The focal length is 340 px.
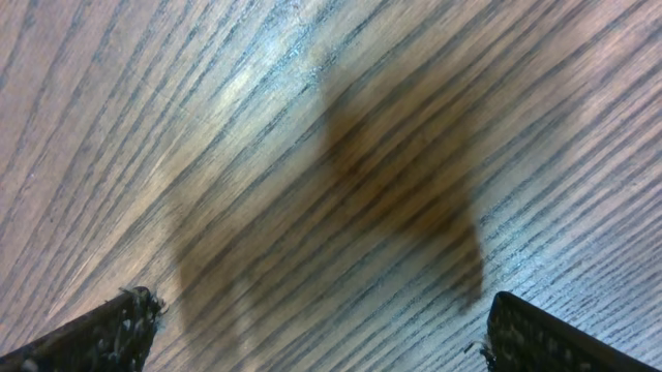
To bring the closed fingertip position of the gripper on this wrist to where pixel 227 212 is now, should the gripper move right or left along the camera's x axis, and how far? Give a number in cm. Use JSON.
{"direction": "left", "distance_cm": 3.1}

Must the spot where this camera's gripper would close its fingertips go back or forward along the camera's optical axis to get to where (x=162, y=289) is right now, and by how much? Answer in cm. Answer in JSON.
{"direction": "forward", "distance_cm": 2.1}

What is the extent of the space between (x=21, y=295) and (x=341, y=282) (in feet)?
0.39

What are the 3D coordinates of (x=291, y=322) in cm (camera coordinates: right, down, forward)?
(-1.3, 4.7, 11.3)

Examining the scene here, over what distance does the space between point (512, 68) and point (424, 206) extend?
1.68 inches

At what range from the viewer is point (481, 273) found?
0.333 feet

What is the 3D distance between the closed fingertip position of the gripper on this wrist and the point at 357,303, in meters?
0.02

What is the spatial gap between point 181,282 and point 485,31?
0.390 feet

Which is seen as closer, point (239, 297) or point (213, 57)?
point (213, 57)

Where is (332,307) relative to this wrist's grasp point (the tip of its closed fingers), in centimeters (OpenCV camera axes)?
(0.2, 0.6, 1.5)

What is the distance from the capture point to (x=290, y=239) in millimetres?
105

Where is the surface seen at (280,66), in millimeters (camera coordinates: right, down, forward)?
(-13, -32, 92)

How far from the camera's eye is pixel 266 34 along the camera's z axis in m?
0.09

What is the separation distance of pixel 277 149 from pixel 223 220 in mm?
29

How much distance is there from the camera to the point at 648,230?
3.65 inches

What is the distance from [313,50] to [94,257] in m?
0.10

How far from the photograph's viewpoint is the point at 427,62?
0.286 ft

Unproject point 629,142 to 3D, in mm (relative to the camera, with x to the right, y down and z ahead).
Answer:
(79, -11, 87)

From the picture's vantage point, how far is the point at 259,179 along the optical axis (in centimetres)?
10.1

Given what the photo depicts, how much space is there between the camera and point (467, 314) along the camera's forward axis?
106mm

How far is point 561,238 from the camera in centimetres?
9.6

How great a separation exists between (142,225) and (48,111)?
4.5 cm

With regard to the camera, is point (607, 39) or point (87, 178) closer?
point (607, 39)

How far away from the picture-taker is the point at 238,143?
0.10 metres
